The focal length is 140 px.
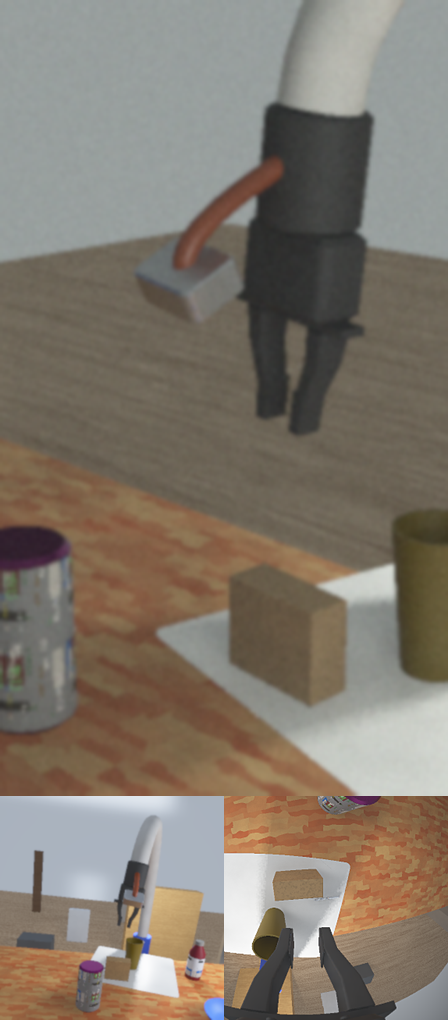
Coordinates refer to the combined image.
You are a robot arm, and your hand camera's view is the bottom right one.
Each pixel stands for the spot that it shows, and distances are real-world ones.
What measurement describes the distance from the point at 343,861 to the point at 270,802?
7.54 inches

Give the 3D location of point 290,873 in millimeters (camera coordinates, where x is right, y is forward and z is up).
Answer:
(-81, 247, 63)

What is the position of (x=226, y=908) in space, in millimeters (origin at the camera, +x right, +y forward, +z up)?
(-249, 259, -4)

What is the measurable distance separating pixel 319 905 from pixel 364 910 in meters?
0.122

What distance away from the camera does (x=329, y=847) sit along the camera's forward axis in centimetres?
27.1

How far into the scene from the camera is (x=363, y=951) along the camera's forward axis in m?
1.692

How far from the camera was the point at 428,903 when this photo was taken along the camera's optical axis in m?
0.460

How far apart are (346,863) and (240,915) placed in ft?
0.887

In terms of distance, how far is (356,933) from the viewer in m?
1.495

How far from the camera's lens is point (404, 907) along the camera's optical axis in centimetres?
42.2

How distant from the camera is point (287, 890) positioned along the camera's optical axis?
21.8 cm

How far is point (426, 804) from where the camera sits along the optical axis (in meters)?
0.280

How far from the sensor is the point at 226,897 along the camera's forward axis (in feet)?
0.814

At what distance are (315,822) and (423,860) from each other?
1.070 ft

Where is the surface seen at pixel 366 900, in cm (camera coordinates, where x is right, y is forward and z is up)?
(7.8, 36.2, 1.9)

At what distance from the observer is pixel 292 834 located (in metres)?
0.237

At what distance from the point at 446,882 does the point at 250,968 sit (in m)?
1.827
